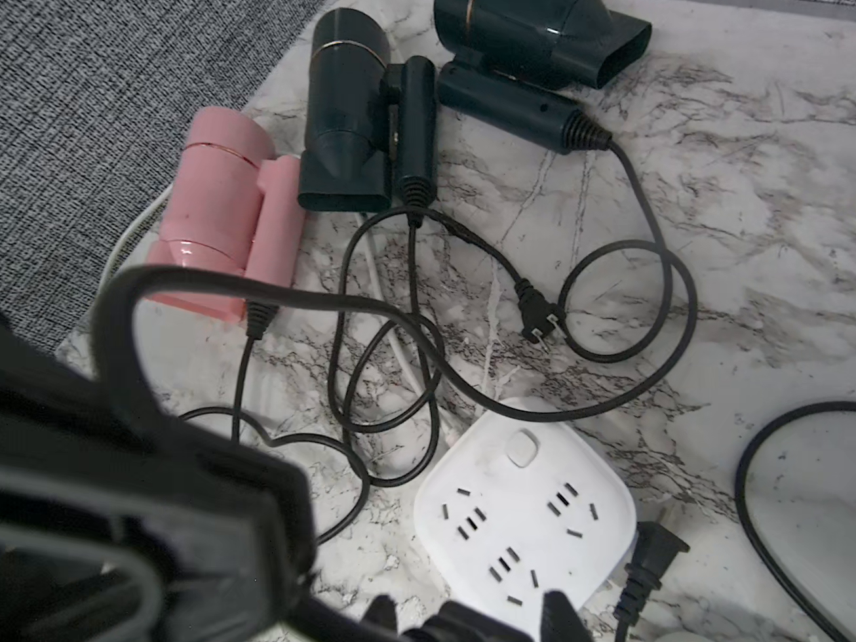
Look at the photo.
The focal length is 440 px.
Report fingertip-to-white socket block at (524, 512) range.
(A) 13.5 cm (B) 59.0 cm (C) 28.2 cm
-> (A) 13.5 cm
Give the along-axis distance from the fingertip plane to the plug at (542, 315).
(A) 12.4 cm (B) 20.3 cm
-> (B) 20.3 cm
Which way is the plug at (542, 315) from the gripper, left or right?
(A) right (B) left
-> (A) right
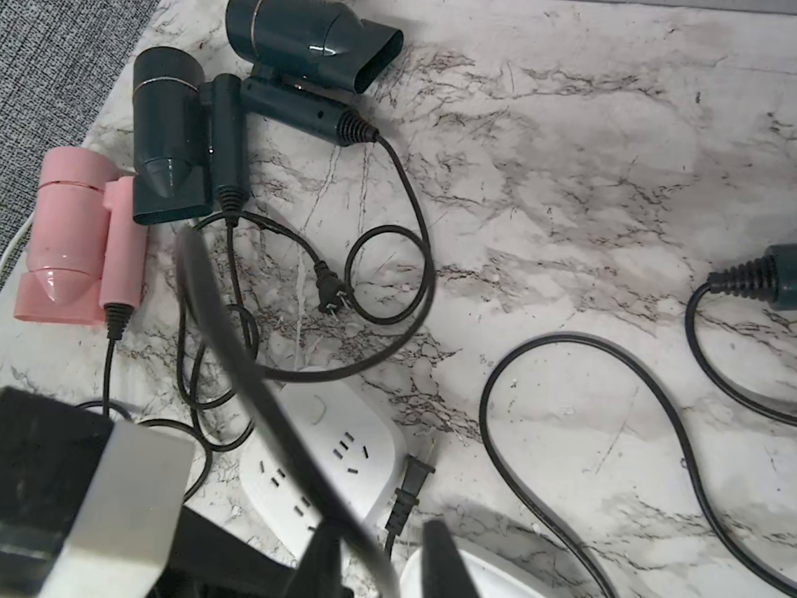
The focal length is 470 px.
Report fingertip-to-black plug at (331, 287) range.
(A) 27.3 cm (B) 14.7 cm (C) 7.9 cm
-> (A) 27.3 cm
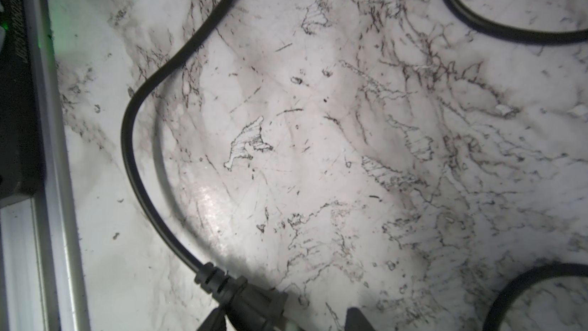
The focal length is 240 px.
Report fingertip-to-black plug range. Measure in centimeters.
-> 1.6 cm
